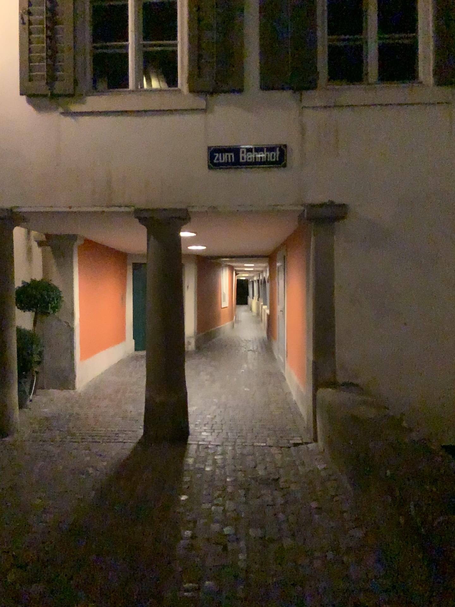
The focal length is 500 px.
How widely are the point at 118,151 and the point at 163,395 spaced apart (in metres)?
2.40

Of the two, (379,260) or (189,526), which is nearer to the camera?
(189,526)

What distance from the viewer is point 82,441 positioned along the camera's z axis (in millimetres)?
4664

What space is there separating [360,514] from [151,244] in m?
3.08

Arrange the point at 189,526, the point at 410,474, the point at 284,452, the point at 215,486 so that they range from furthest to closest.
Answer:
the point at 284,452 > the point at 215,486 > the point at 189,526 > the point at 410,474

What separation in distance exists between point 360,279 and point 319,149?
130 centimetres

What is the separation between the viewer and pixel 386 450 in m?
2.94

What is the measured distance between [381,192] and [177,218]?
1966 millimetres

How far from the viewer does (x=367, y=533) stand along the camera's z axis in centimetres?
291

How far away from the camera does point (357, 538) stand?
9.82ft

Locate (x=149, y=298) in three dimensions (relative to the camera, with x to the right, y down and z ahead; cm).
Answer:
(-76, 2, 496)

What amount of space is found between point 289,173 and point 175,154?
110 cm

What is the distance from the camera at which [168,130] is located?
4.80m

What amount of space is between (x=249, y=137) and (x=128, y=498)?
3334 mm

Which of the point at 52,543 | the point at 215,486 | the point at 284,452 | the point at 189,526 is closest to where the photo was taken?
the point at 52,543

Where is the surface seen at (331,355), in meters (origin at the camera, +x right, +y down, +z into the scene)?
(1.01, 0.56, 4.80)

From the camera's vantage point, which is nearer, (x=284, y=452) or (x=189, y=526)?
(x=189, y=526)

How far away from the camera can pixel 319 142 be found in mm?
4777

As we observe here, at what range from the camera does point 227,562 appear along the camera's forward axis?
9.05ft

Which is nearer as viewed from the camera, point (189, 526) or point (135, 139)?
point (189, 526)

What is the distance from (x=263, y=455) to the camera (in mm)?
4383

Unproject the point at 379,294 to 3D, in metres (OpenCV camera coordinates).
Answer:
(1.45, -0.03, 4.76)

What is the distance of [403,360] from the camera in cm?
471
